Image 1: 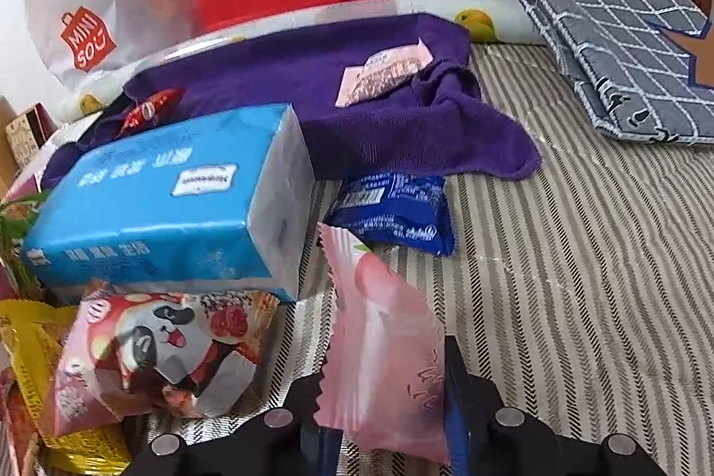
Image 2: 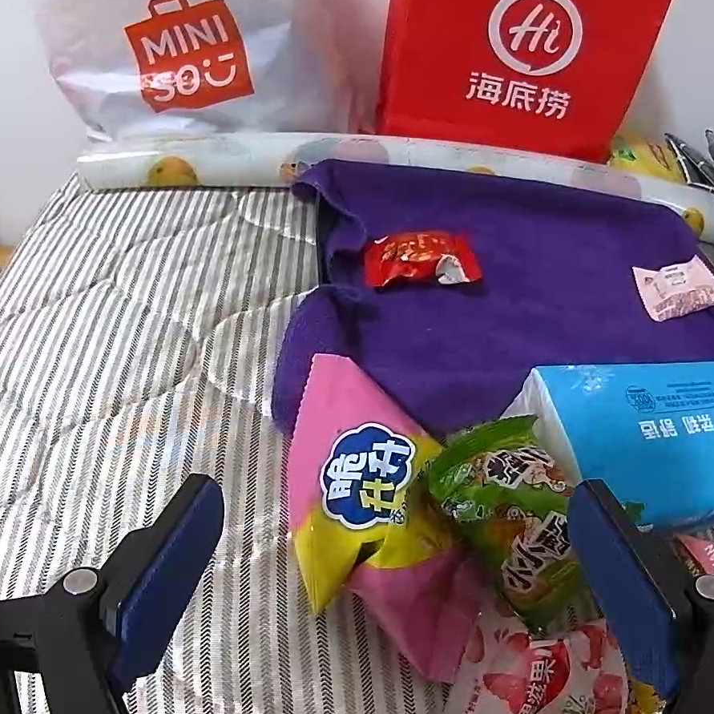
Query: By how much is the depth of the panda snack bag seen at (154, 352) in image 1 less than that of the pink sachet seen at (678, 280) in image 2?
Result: 0.257m.
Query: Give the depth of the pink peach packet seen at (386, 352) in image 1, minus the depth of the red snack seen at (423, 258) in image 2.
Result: -0.210m.
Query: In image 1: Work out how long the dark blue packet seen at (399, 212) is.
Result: 0.059m.
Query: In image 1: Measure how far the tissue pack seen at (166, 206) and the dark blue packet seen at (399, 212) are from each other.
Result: 0.099m.
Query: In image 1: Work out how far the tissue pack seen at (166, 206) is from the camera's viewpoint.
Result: 0.126m.
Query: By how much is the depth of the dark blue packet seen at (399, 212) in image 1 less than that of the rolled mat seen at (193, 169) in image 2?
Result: 0.173m.
